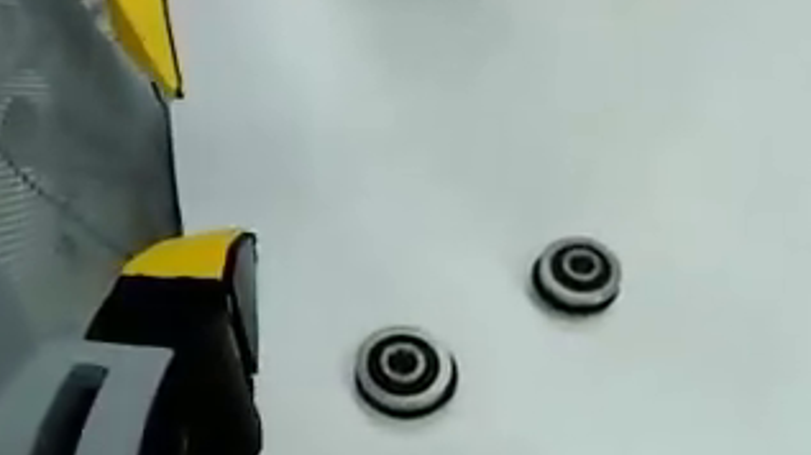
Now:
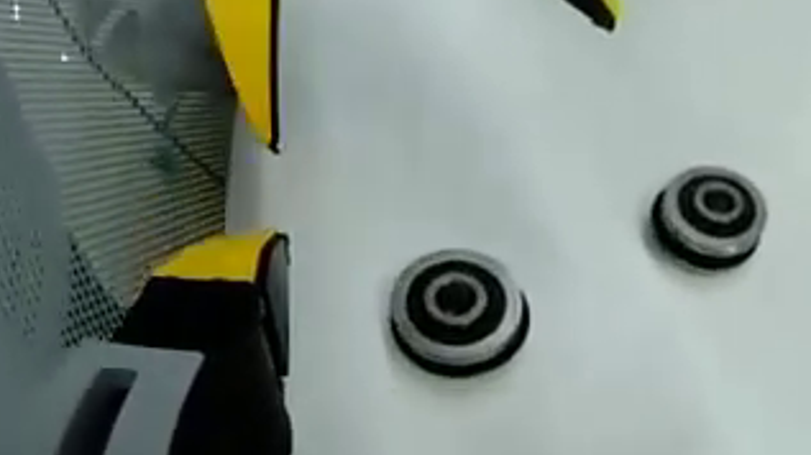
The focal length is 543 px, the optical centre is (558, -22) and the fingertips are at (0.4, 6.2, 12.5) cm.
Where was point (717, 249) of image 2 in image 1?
[586, 300]
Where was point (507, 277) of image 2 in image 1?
[436, 341]
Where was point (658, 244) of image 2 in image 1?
[540, 299]
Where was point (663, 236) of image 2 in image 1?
[543, 293]
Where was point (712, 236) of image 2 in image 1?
[580, 291]
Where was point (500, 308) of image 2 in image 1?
[435, 366]
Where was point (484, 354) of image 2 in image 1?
[428, 400]
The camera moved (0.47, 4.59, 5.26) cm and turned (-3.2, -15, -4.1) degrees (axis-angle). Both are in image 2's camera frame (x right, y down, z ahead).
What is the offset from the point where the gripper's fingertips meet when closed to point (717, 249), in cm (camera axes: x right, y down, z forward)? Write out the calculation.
Same point in image 1: (586, 300)
Lens distortion: too large to triangulate
Estimated depth ≈ 16.8 cm
Right of the camera ≈ 5.6 cm
Down from the camera ≈ 9.5 cm
Offset = (right, down, depth) - fingertips = (5.6, 9.5, 16.8) - (0.4, 6.2, 12.5) = (5.2, 3.3, 4.3) cm
Between the fingers? no
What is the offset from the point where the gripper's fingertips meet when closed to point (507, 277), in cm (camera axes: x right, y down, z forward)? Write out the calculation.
Same point in image 1: (436, 341)
Lens distortion: too large to triangulate
Estimated depth ≈ 15.3 cm
Right of the camera ≈ -1.6 cm
Down from the camera ≈ 9.5 cm
Offset = (right, down, depth) - fingertips = (-1.6, 9.5, 15.3) - (0.4, 6.2, 12.5) = (-2.0, 3.3, 2.8) cm
Between the fingers? no
